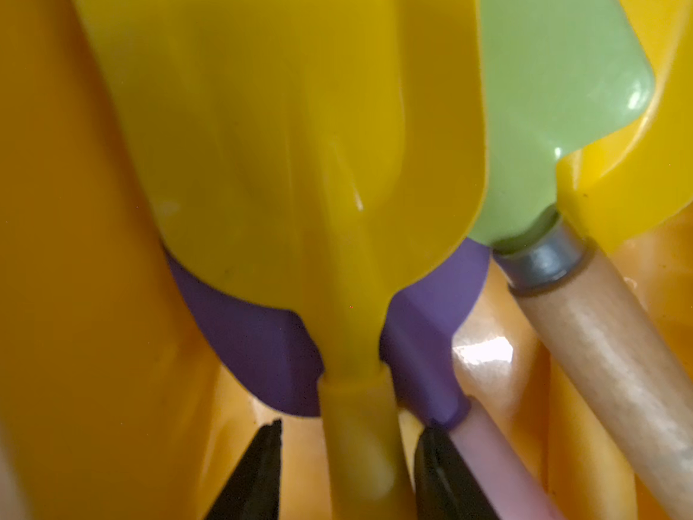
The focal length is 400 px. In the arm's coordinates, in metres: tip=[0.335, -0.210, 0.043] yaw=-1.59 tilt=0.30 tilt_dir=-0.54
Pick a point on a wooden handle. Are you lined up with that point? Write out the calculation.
Wooden handle: pixel (589, 318)
Spot straight below the gripper: (351, 439)
Offset right in the picture ≈ 0.047 m
Offset up in the picture ≈ 0.032 m
Picture right, in the arm's axes = (cos(yaw), sin(yaw)) = (cos(-1.59), sin(-1.59)) = (-0.019, -1.000)
Picture up, in the arm's axes = (-sin(yaw), cos(yaw)) = (1.000, -0.019)
Move = offset right × picture right + offset up × picture up = 0.047 × (-0.019, -1.000) + 0.032 × (1.000, -0.019) = (0.031, -0.048) m
Target = tip + move = (0.335, -0.210) + (0.031, -0.048) = (0.366, -0.258) m
Distance to move = √(0.031² + (-0.048)²) = 0.057 m
Lined up (within 0.02 m)? 0.057 ≥ 0.02, so no
